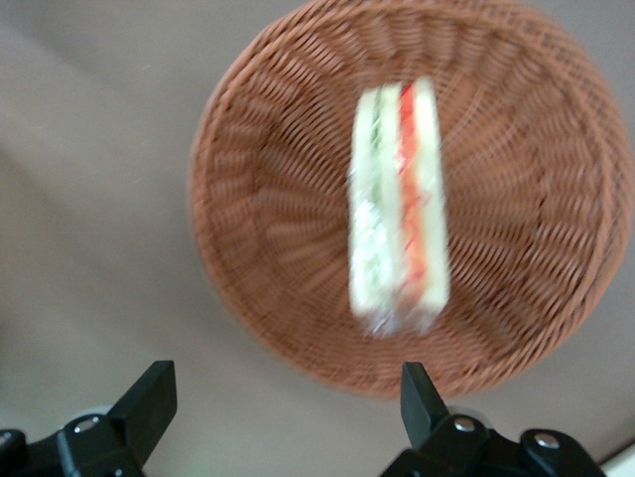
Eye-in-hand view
the basket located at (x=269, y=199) lateral displacement from the fingertips: 0.029 metres left
the sandwich lateral offset from the fingertips: 0.057 metres right
Image up/down needed from the gripper axis for the basket: Up
